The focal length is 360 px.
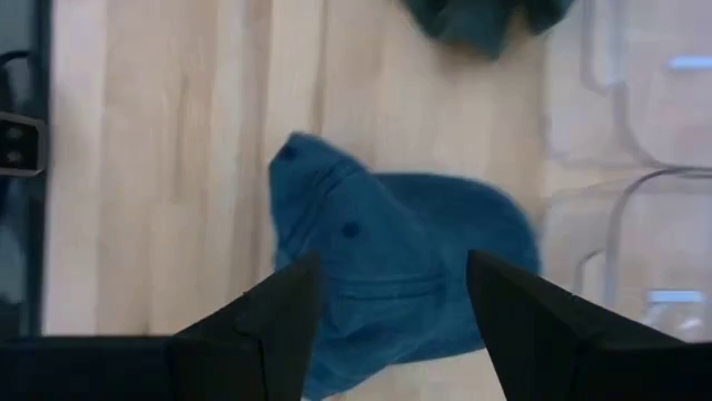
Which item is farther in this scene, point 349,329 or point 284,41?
point 284,41

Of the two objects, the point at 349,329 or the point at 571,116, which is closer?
the point at 349,329

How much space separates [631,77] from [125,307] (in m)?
0.494

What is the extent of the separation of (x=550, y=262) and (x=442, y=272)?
11.6cm

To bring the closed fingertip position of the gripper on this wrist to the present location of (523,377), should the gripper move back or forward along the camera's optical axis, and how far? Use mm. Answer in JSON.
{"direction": "back", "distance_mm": 34}

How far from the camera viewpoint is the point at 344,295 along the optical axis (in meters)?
0.222

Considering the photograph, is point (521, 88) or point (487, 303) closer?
point (487, 303)

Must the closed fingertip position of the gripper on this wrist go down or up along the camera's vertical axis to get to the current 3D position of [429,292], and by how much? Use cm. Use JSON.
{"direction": "down", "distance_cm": 4.5}

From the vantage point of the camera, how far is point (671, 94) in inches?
11.85

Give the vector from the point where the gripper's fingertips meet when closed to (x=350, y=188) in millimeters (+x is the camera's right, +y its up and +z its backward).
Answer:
(-15, 27, -118)

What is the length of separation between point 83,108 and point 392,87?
28.4 centimetres

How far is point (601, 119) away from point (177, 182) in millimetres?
377

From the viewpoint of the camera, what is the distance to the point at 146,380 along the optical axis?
0.116 feet

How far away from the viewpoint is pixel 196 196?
1.063 feet

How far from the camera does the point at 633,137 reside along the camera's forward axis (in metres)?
0.304

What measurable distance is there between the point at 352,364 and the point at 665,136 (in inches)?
12.62

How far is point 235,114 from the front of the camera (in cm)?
31.9

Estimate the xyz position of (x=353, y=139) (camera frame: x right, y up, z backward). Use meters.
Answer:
(-0.005, 0.055, -0.315)

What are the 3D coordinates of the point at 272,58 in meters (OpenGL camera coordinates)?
(-0.077, 0.127, -0.317)

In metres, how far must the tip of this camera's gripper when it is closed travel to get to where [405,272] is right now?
0.131

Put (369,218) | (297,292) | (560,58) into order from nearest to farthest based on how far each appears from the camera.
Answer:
(297,292) → (369,218) → (560,58)

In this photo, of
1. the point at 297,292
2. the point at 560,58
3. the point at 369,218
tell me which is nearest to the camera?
the point at 297,292

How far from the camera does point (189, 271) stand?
326 millimetres

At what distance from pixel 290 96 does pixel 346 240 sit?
0.526ft

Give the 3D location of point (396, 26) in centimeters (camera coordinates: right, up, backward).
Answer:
(3.3, 15.3, -31.0)

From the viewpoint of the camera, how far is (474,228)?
0.273 metres

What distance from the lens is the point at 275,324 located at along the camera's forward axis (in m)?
0.066
